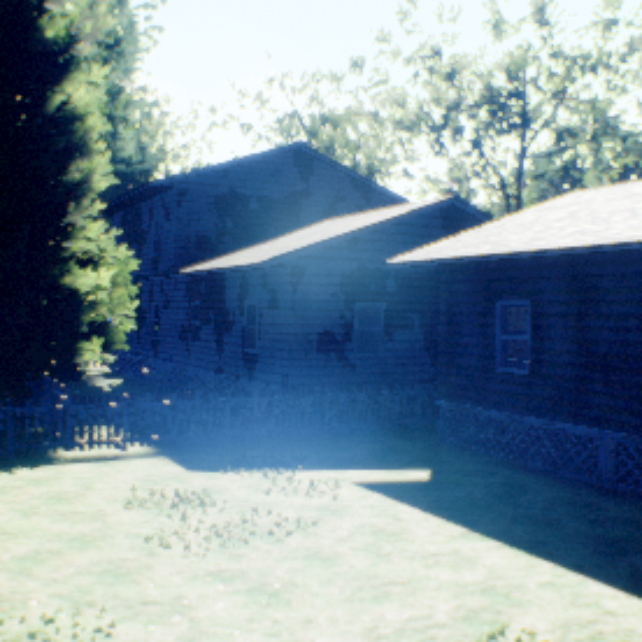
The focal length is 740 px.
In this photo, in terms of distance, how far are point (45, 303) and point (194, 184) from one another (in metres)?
13.4

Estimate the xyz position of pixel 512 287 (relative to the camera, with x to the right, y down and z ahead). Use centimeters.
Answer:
(418, -70, 1656)

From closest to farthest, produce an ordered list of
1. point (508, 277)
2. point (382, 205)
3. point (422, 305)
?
point (508, 277), point (422, 305), point (382, 205)

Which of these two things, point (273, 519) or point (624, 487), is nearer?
point (273, 519)

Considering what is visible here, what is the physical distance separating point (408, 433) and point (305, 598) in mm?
12064

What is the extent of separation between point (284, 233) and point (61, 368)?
38.6 ft

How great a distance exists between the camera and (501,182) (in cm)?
5008

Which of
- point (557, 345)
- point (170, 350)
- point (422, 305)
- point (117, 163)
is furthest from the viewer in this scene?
point (117, 163)

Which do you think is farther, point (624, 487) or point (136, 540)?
point (624, 487)

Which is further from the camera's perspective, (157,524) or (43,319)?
(43,319)

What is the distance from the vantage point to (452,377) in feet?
60.0

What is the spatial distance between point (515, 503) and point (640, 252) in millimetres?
5096

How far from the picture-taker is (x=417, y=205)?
22657 millimetres

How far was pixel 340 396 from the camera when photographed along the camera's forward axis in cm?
1964

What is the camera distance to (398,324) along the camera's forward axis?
22.2m

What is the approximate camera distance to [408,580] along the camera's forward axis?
9.05m

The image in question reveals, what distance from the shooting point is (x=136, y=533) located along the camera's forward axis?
10623 millimetres

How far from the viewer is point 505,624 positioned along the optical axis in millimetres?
7730

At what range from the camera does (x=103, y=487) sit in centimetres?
1336

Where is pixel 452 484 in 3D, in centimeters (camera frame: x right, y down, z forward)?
(249, 317, 1422)

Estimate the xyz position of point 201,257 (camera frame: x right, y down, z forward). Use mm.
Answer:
(-4826, -2488, 29659)

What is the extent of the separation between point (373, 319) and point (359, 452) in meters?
16.8

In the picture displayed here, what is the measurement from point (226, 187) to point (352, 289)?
1088cm
